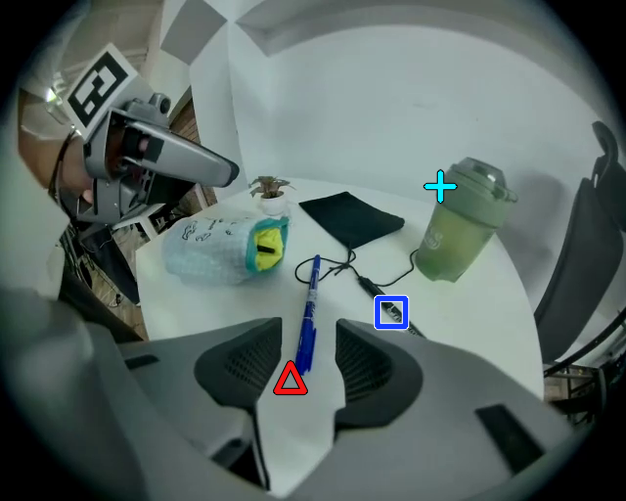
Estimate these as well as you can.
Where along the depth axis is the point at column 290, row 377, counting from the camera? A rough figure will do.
around 10 cm
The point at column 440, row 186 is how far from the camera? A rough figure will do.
around 13 cm
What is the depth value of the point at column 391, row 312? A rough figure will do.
around 14 cm
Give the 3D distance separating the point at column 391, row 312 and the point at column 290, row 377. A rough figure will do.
around 12 cm
